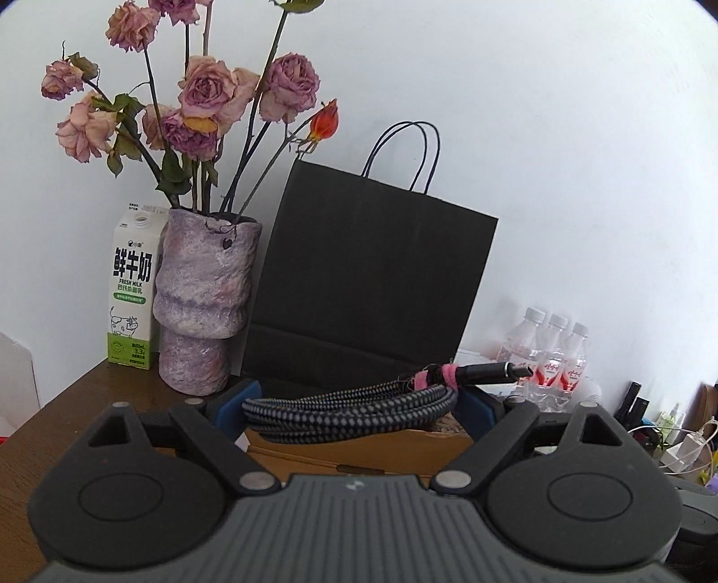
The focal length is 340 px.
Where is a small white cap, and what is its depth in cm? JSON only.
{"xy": [534, 314], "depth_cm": 47.3}
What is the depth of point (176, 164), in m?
0.328
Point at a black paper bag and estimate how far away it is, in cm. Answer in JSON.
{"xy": [372, 272], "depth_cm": 38.1}
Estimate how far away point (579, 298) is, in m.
0.518
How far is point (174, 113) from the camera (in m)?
0.235
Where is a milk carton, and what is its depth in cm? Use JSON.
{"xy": [140, 229], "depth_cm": 36.5}
